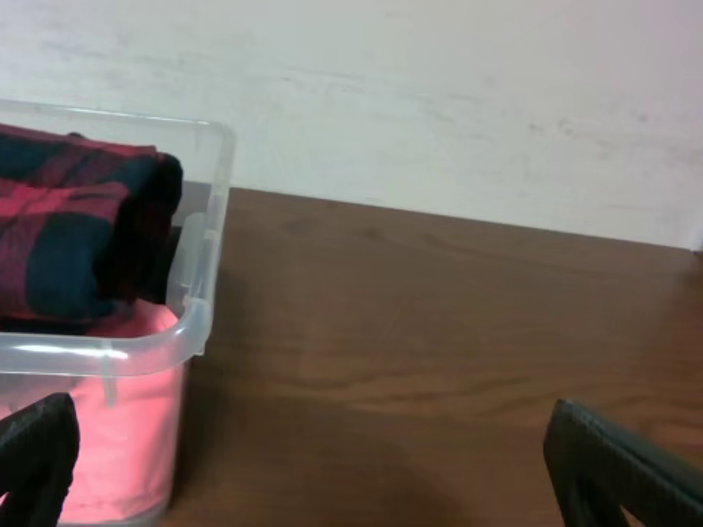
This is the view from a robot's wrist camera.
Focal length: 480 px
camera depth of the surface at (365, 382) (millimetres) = 349
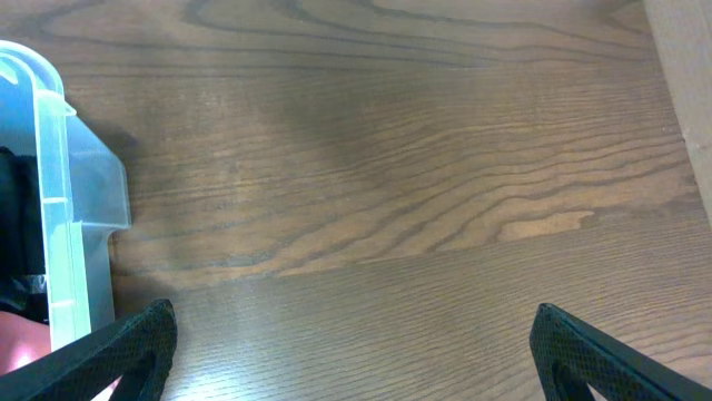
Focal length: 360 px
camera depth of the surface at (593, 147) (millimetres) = 412
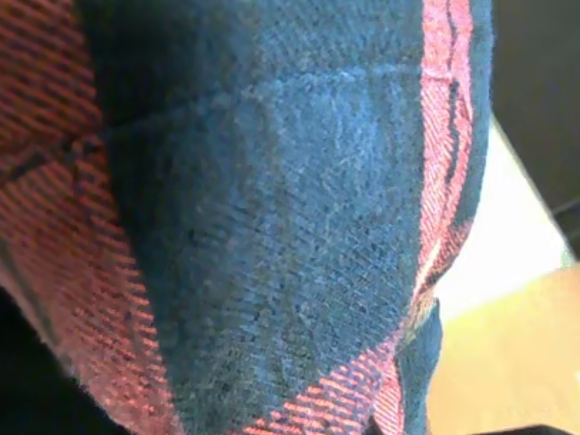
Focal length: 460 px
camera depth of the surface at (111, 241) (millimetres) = 48
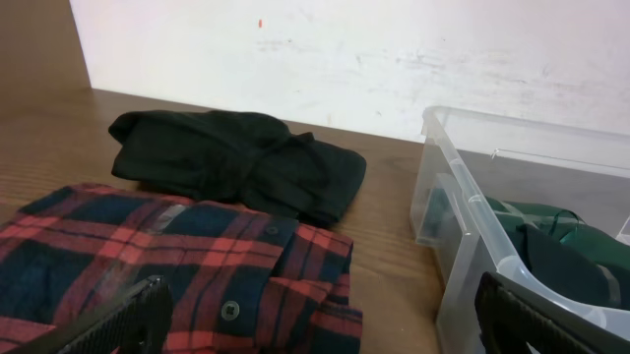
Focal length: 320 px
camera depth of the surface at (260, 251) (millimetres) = 230
